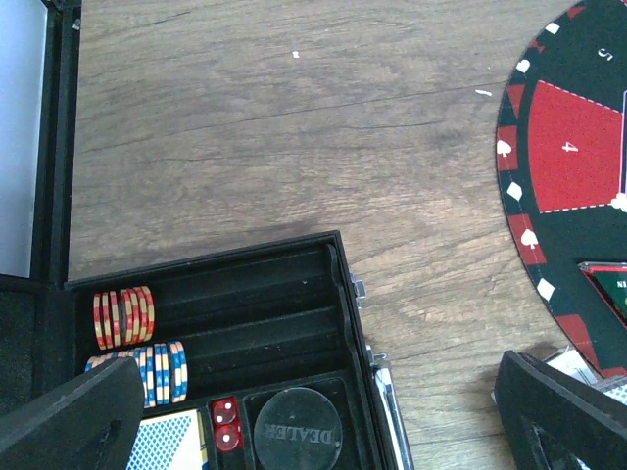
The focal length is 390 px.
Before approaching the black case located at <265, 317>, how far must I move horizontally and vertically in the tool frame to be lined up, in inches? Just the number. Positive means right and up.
[-1.6, -4.1]
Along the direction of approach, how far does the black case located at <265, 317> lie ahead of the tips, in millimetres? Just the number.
166
